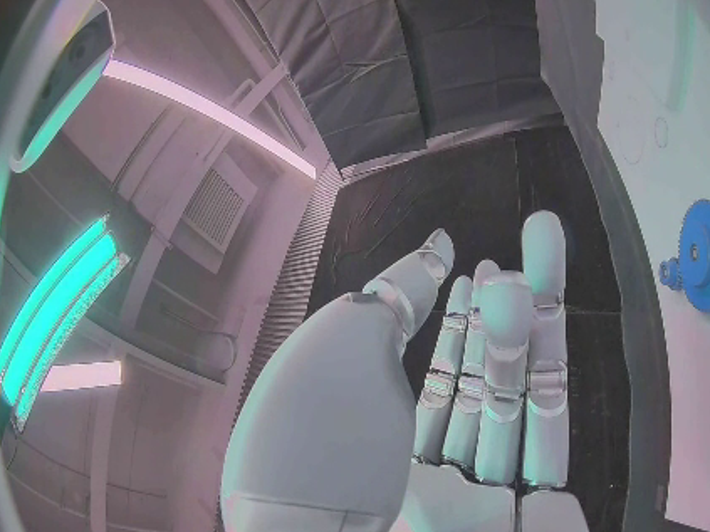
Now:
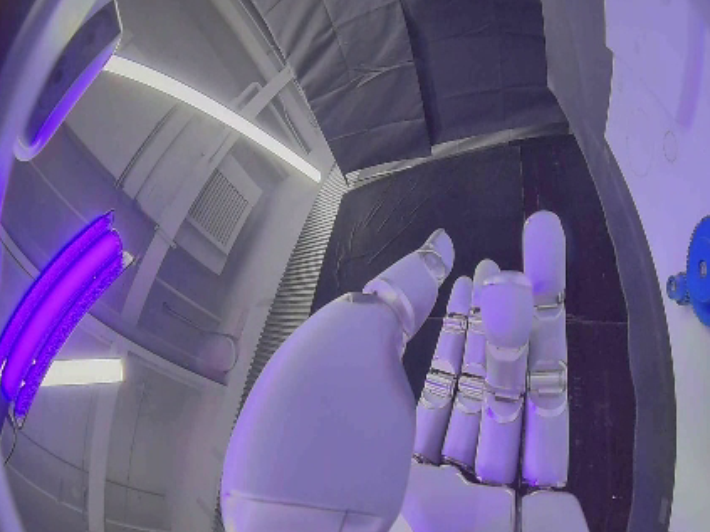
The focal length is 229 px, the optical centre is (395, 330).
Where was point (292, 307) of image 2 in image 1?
[290, 304]
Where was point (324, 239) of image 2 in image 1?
[321, 234]
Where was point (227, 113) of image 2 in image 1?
[221, 111]
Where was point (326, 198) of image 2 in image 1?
[322, 194]
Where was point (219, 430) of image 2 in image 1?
[218, 429]
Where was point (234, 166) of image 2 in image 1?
[228, 165]
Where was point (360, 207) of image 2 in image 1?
[355, 202]
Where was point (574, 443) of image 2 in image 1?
[572, 433]
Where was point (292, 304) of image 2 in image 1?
[290, 301]
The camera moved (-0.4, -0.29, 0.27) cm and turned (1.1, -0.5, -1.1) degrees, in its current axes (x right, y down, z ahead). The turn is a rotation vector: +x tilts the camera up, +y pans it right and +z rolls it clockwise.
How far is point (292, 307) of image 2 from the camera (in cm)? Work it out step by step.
Same point in image 1: (290, 304)
Lens distortion: too large to triangulate
Estimated depth ≈ 131.6 cm
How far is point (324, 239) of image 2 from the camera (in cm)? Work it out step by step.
Same point in image 1: (321, 234)
Lens distortion: too large to triangulate
Estimated depth ≈ 139.0 cm
